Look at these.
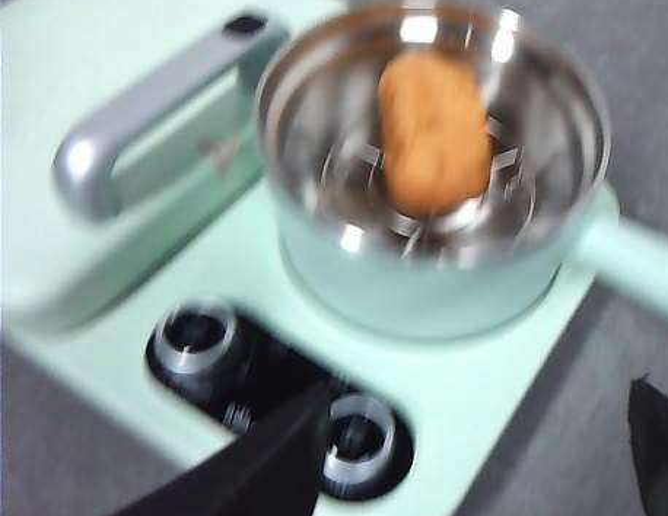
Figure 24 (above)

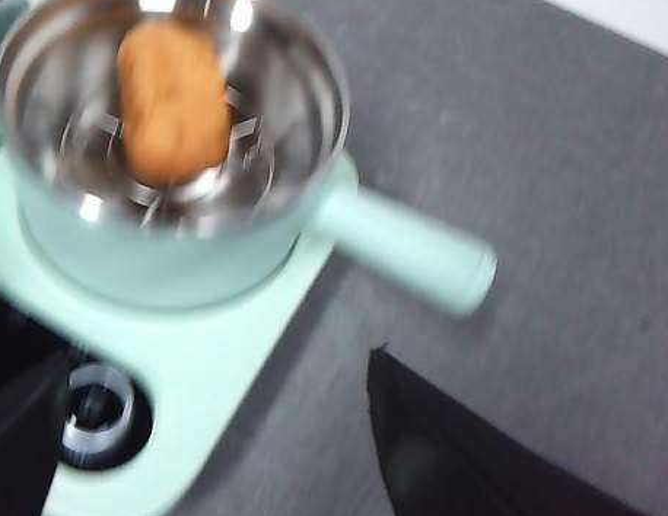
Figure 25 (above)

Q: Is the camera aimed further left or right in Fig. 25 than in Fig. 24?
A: right
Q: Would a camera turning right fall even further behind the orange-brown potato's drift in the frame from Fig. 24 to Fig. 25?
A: yes
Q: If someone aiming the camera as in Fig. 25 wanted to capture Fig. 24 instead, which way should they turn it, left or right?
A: left
